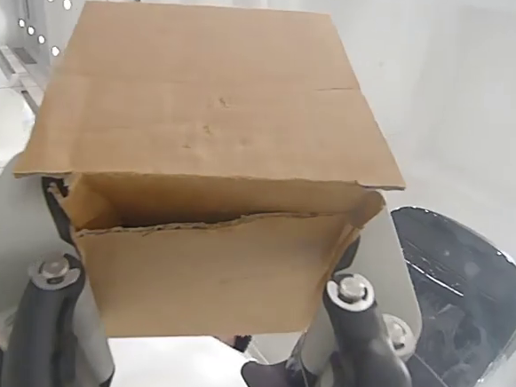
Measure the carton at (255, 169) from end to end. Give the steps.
Real span ≈ 8.7 cm
Endpoints: (13, 169), (399, 169)
Apparent span = 399 - 13 = 386 px
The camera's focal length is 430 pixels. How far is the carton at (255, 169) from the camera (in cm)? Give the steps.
Distance = focal length * real span / apparent span = 430 * 8.7 / 386 = 9.7 cm
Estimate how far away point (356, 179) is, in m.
0.094
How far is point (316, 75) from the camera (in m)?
0.119
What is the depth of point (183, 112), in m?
0.106
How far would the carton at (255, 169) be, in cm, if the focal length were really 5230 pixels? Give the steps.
Distance = focal length * real span / apparent span = 5230 * 8.7 / 386 = 117.9 cm
